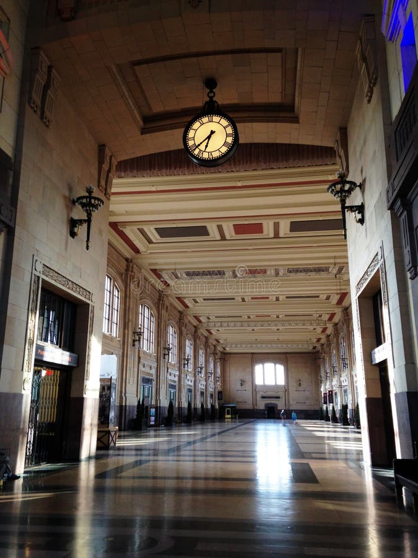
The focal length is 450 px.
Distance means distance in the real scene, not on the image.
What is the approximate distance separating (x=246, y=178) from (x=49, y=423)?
26.1 ft

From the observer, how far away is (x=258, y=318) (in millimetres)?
30453

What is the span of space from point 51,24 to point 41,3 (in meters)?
0.48

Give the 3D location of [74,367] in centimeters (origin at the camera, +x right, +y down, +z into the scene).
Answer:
(-252, 167, 846)

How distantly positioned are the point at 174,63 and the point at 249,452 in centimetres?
794

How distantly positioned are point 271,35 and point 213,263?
13.1m

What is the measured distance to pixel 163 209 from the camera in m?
14.8

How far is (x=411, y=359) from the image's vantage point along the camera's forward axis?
17.8ft

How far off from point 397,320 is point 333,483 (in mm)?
2316

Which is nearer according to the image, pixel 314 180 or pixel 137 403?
pixel 314 180

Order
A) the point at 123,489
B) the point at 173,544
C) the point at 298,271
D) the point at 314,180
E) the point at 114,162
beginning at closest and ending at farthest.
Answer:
the point at 173,544 → the point at 123,489 → the point at 114,162 → the point at 314,180 → the point at 298,271

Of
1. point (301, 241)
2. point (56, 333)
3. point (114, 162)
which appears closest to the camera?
point (56, 333)

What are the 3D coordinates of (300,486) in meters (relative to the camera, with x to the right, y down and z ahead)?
(1.15, 2.60, 5.66)

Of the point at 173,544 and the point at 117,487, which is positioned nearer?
the point at 173,544

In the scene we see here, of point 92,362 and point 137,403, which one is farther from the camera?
point 137,403

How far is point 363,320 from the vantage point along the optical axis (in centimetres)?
820

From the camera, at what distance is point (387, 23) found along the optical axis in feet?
20.8

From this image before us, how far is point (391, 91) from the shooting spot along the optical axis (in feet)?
20.5

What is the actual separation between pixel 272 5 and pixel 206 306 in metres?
21.8

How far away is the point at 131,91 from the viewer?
8.55 m

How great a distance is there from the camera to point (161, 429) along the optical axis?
1992 centimetres

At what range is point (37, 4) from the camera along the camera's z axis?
7254mm

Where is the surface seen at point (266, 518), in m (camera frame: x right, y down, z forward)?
(0.52, 2.15, 4.05)
